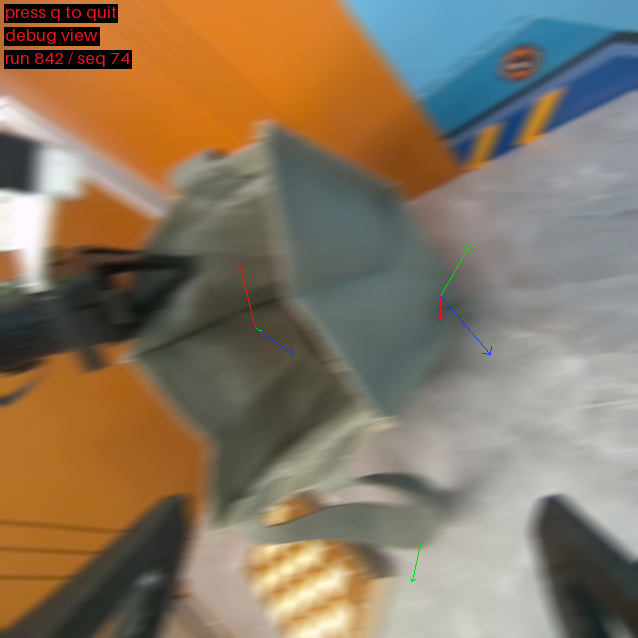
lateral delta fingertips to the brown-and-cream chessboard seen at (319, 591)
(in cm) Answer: Roughly 5.4 centimeters left for the brown-and-cream chessboard seen at (319, 591).
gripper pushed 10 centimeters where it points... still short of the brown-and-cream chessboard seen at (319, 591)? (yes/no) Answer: Yes.
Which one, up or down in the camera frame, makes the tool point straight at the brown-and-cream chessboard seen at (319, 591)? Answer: The gripper should go down.
